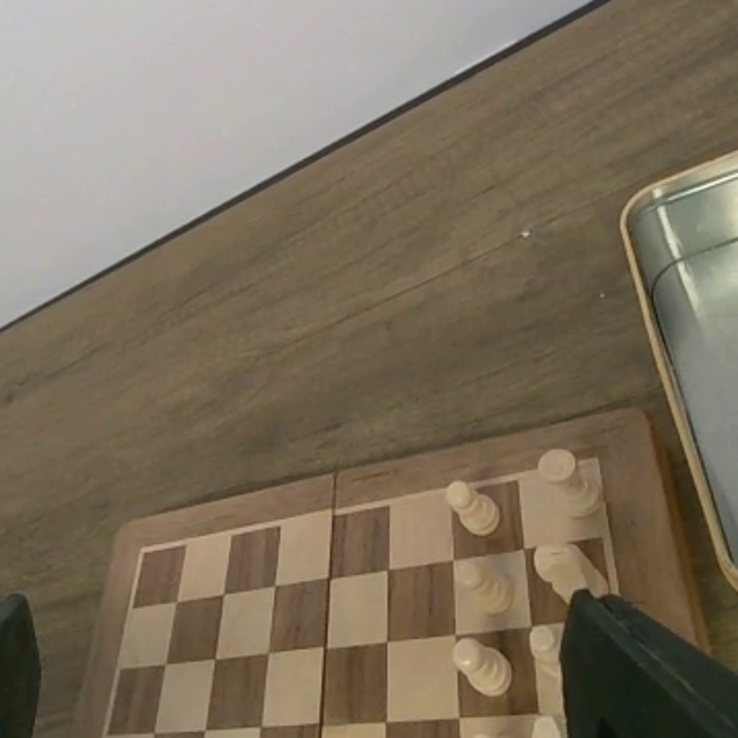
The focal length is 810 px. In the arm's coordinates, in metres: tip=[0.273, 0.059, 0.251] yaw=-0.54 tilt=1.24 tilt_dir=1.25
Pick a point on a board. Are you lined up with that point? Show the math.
Board: pixel (277, 703)
Spot straight below the gripper: below the picture
Gap right in the picture ≈ -0.144 m
Gap up in the picture ≈ 0.080 m
Picture right, in the arm's axes = (cos(yaw), sin(yaw)) = (cos(-0.54), sin(-0.54)) = (0.858, -0.514)
Picture up, in the arm's axes = (-sin(yaw), cos(yaw)) = (0.514, 0.858)
Move = gap right × picture right + gap up × picture up = -0.144 × (0.858, -0.514) + 0.080 × (0.514, 0.858) = (-0.082, 0.143) m
Goal = tip + move = (0.273, 0.059) + (-0.082, 0.143) = (0.191, 0.202) m
Distance to move = √((-0.082)² + 0.143²) = 0.165 m
Lined up (within 0.02 m)? 0.165 ≥ 0.02, so no
